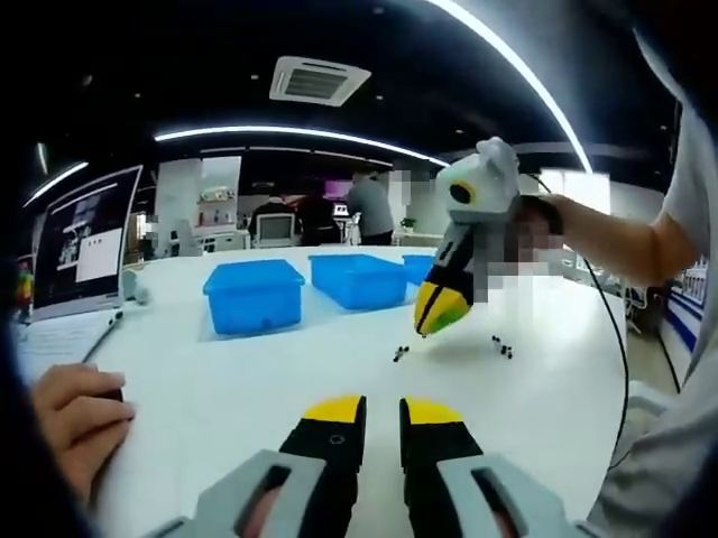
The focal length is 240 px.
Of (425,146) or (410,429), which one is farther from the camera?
(425,146)

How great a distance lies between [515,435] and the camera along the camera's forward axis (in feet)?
0.376

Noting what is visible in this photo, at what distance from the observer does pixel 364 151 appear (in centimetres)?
439.0

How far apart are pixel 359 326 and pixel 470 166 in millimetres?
212

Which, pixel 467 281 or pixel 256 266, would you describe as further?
pixel 256 266

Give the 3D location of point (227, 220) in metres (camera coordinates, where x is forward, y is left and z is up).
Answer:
(3.154, 2.388, 1.136)

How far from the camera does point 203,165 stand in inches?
108.06

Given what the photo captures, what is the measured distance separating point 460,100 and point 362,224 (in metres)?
2.076

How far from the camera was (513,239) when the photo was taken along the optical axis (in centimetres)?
19.4

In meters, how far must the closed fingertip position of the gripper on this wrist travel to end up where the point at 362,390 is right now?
0.049

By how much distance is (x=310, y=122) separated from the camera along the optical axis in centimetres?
287.8

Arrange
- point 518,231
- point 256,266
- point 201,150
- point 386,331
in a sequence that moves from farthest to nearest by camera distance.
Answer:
point 201,150 > point 256,266 > point 386,331 > point 518,231

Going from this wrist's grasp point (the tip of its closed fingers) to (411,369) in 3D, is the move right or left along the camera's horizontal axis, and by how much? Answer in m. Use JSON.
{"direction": "right", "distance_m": 0.034}

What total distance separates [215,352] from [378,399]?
16.2 cm

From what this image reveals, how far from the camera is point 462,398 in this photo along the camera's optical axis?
158mm

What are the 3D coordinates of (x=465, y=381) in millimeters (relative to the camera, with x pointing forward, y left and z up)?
(179, -76, -77)

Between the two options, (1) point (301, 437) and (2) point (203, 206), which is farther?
(2) point (203, 206)

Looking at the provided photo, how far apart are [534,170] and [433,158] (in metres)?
2.167

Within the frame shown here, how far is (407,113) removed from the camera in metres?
2.622

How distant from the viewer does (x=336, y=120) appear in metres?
2.874

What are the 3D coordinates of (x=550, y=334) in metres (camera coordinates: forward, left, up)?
(0.267, -0.251, -0.063)

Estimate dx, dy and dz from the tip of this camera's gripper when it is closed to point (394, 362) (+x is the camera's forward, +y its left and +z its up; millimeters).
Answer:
(82, -20, -15)

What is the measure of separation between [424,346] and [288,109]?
355.5 centimetres

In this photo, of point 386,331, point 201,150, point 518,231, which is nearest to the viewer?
point 518,231

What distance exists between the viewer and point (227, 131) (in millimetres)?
2785

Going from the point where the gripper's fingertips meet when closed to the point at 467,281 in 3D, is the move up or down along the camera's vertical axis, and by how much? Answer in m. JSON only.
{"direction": "up", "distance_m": 0.058}

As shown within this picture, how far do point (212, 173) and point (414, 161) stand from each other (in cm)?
405.6
